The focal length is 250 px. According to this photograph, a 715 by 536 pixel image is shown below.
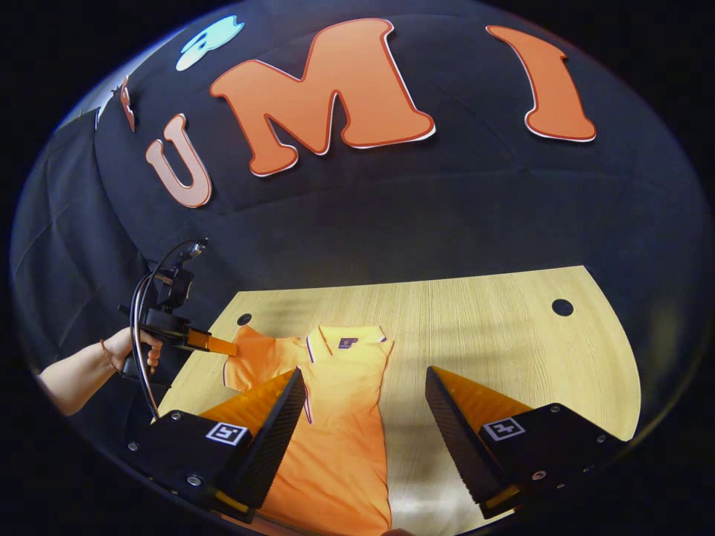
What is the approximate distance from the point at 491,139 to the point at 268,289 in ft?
2.559

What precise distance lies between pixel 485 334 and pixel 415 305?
0.605 ft

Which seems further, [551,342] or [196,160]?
[196,160]

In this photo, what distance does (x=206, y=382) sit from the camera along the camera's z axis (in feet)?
1.512

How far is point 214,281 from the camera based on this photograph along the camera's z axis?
77.0 cm

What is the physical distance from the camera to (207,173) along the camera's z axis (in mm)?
470

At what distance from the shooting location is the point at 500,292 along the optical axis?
1.591 feet

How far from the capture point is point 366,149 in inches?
14.64

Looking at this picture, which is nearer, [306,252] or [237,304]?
[306,252]

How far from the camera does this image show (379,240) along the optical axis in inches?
20.86

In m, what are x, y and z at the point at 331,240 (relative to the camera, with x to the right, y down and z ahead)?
(-0.063, -0.073, 0.562)

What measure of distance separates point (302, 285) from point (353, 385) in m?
0.414

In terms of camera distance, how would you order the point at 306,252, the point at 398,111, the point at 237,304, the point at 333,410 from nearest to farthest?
1. the point at 398,111
2. the point at 333,410
3. the point at 306,252
4. the point at 237,304

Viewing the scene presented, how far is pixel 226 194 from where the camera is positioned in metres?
0.508

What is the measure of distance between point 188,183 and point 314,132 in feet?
1.347

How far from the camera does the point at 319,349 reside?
0.488 metres

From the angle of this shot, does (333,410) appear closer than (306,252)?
Yes

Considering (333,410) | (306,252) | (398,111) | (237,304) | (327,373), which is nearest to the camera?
(398,111)

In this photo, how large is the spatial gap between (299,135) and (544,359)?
64.8 cm

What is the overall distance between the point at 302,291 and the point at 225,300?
0.382 m

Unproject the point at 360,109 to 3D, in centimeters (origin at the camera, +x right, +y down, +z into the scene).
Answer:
(0.5, -29.3, 31.0)

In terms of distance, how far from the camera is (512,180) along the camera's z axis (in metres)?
0.341

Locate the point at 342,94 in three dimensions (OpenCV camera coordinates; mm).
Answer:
(-24, -323, 292)
